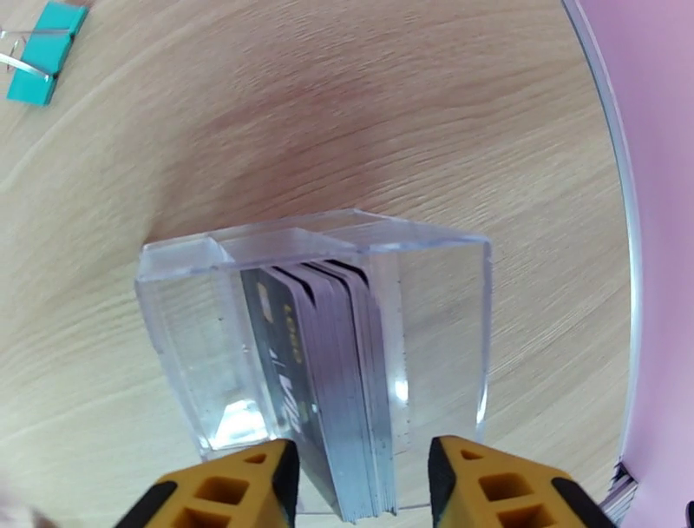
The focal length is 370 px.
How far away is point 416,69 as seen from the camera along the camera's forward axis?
13.4 cm

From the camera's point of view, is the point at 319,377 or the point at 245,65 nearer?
the point at 319,377

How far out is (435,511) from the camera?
80 mm

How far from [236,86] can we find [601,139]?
0.187 m

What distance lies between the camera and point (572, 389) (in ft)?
0.655

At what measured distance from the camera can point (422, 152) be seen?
0.471ft

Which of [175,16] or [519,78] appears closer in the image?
[175,16]

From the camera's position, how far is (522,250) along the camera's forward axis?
16.4 centimetres

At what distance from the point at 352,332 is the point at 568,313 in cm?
15.6

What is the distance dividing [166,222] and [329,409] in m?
0.100

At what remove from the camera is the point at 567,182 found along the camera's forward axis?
16.0 cm

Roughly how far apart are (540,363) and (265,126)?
18.6cm

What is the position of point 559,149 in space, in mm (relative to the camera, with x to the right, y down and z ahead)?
(100, -62, 154)

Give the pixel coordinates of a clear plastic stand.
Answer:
[434,287]

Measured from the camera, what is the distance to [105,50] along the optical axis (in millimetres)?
104

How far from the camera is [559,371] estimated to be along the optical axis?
0.629 feet

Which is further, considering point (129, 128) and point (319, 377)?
point (129, 128)

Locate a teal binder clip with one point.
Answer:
[35,52]

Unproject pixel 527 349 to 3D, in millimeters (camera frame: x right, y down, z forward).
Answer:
(92, 42, 181)
